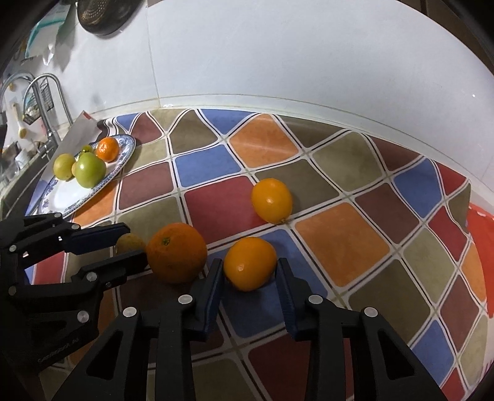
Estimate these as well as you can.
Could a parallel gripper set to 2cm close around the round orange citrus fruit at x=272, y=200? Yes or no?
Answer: no
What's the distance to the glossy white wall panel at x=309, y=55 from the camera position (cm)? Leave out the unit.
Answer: 16
